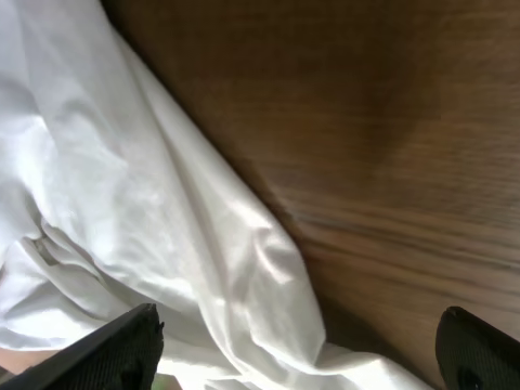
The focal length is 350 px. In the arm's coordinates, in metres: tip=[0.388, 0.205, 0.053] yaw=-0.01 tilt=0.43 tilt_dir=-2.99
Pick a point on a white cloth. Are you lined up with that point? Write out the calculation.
White cloth: at (113, 221)
Going straight down, the gripper lands at: (362, 214)
Gap right in the picture ≈ -0.154 m
Gap up in the picture ≈ -0.044 m
Picture right, in the arm's axes = (cos(yaw), sin(yaw)) = (cos(-0.01), sin(-0.01)) = (1.000, -0.010)
Picture up, in the arm's axes = (-sin(yaw), cos(yaw)) = (0.010, 1.000)
Move = gap right × picture right + gap up × picture up = -0.154 × (1.000, -0.010) + (-0.044) × (0.010, 1.000) = (-0.154, -0.042) m
Target = tip + move = (0.388, 0.205) + (-0.154, -0.042) = (0.234, 0.163) m
Distance to move = √((-0.154)² + (-0.042)²) = 0.160 m
Lined up (within 0.02 m)? 0.160 ≥ 0.02, so no
